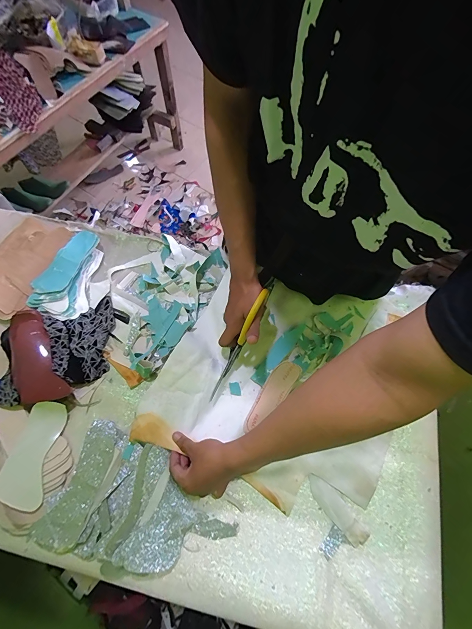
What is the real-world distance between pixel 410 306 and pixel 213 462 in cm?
48.6

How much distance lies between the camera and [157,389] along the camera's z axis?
1.701 feet

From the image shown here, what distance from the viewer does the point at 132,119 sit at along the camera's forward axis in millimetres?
1473

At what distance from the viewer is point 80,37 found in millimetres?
1143

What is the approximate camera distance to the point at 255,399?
1.754ft

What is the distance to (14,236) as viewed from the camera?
0.63 m

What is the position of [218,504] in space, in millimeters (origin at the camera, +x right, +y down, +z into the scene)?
(-28, 311, 479)

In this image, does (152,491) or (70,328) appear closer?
(152,491)

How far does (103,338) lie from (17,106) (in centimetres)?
99.2

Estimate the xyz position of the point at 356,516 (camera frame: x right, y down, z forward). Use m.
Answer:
(0.194, 0.325, 0.470)

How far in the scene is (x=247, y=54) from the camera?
0.865 ft

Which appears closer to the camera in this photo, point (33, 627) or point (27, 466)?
point (27, 466)

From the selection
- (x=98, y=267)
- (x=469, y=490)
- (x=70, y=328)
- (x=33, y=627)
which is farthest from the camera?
(x=33, y=627)

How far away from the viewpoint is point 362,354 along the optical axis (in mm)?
278

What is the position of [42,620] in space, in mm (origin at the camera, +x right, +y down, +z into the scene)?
(-572, 908, 867)

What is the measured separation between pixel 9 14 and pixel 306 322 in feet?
5.46

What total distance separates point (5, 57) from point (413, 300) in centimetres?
150.3

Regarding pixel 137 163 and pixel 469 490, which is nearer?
pixel 469 490

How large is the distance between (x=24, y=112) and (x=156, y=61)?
2.643 feet

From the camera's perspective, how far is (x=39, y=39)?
3.640 feet

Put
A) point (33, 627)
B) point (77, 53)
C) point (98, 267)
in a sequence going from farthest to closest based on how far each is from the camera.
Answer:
point (77, 53)
point (33, 627)
point (98, 267)

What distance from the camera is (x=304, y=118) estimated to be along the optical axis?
0.27 metres

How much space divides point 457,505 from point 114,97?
2.07 metres
